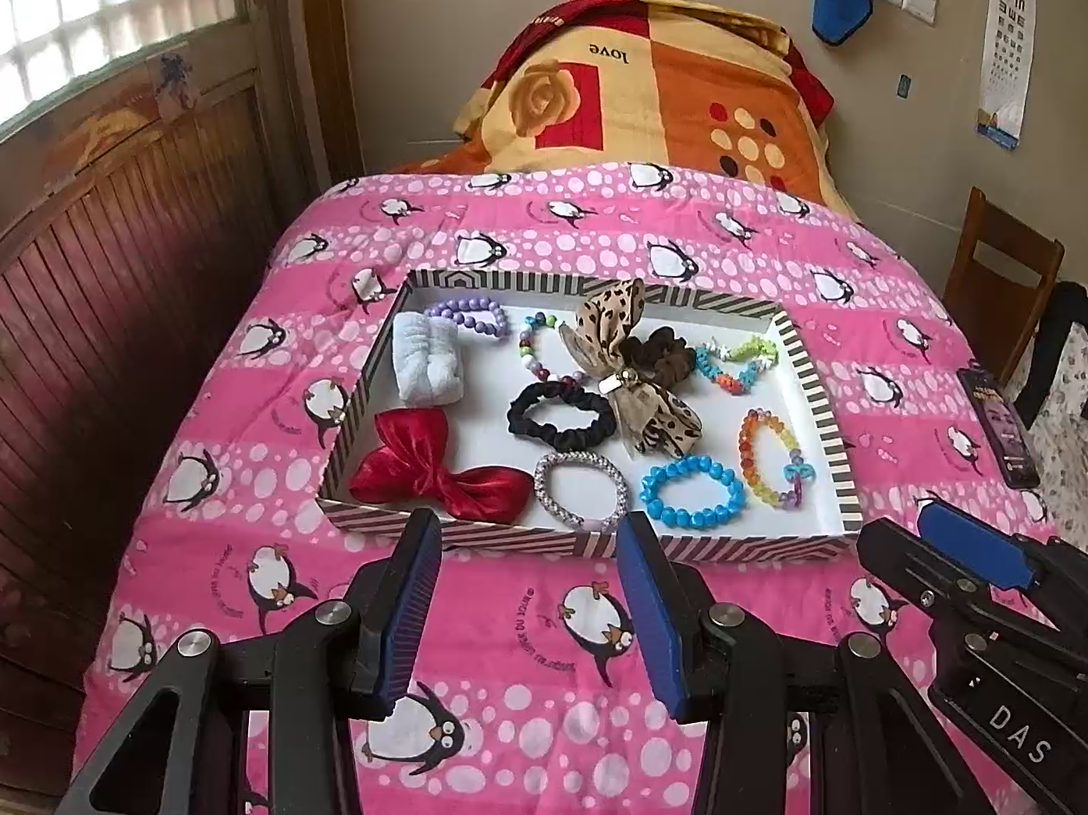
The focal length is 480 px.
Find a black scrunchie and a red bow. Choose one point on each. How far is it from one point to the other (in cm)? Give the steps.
Black scrunchie: at (573, 440), depth ≈ 30.4 cm
Red bow: at (404, 468), depth ≈ 28.1 cm
Difference in the image plane ≈ 10.4 cm
Depth difference = 30.4 − 28.1 = 2.3 cm
Total distance = √(difference in the image plane² + depth difference²) = √(10.4² + 2.3²) = 10.7 cm
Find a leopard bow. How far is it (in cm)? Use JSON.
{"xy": [656, 419], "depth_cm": 31.3}
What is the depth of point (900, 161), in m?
0.65
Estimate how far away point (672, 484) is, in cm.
30.1
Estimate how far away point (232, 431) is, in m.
0.31
